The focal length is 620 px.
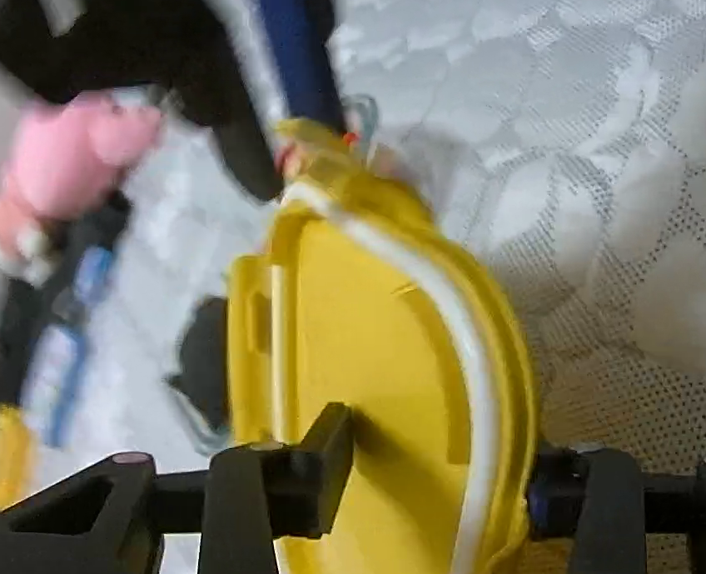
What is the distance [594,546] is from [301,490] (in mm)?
52

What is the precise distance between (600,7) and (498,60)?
65mm

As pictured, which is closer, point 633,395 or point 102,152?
point 633,395

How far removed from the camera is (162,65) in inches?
4.06

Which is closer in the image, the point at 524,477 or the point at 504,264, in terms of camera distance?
the point at 524,477

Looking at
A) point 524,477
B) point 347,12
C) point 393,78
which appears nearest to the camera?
point 524,477

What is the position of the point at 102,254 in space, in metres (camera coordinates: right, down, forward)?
(-0.342, -0.042, 0.803)

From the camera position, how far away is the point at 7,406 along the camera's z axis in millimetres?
850

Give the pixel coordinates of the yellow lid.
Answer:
(386, 351)

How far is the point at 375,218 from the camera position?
0.434 feet

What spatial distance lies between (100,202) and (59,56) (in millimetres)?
849

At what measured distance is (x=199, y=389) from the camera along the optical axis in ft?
1.009

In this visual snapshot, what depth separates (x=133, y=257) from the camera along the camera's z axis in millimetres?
761

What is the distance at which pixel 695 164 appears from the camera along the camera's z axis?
19.0 centimetres

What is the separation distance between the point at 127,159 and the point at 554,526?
39.08 inches

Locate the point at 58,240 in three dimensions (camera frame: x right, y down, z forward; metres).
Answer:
(-0.543, -0.081, 1.055)

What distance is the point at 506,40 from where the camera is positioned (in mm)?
313

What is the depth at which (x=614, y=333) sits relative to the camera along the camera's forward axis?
0.194 meters
